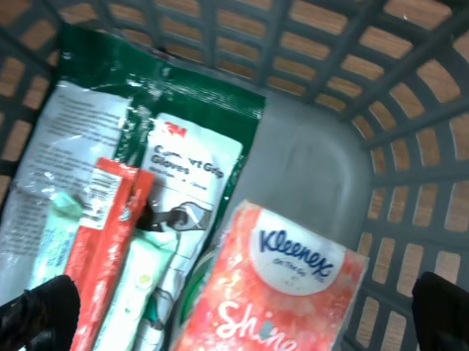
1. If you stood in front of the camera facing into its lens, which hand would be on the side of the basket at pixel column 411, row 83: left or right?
left
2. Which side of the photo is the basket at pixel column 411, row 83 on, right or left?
right
